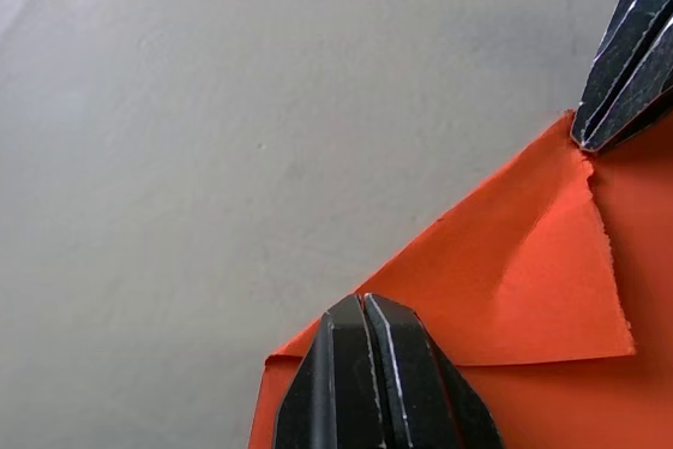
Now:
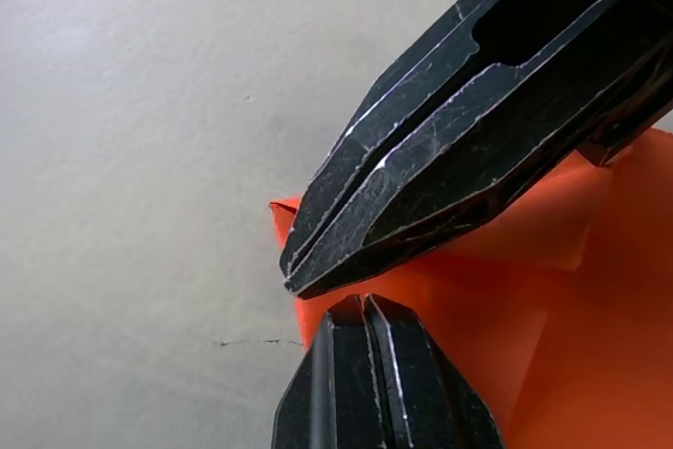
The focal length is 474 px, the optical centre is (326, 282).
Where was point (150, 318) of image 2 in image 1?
[191, 419]
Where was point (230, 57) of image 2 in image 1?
[235, 101]
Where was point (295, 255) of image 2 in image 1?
moved
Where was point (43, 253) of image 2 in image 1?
[69, 354]
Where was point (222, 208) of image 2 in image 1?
[250, 279]
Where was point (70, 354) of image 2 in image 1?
out of view
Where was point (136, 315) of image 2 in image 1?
[175, 416]
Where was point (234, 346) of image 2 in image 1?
hidden
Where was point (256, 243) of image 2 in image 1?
[292, 316]
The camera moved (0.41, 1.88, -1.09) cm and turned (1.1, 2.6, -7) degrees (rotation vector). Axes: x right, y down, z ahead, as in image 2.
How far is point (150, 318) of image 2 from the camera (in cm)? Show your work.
Match in image 1: (191, 419)
Lens distortion: small
Without the rotation = (191, 419) rotated by (-1.1, -2.6, 7) degrees = (150, 412)
Shift in y = 412 - 318 = 94 px
Pixels from centre = 412 - 282 = 130 px
Depth = (focal length * move down - pixels from centre * move ahead) / shift = (474 * 1.88 - 130 * (-1.09)) / 94 = (891.12 - (-141.7)) / 94 = 1032.82 / 94 = 11.0 cm
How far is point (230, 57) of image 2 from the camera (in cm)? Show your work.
Match in image 1: (235, 101)
Lens distortion: small
Without the rotation = (235, 101) rotated by (-1.1, -2.6, 7) degrees = (236, 99)
Shift in y = 99 - 57 = 42 px
Pixels from centre = 99 - 282 = -183 px
Depth = (focal length * move down - pixels from centre * move ahead) / shift = (474 * 1.88 - (-183) * (-1.09)) / 42 = (891.12 - 199.47) / 42 = 691.65 / 42 = 16.5 cm
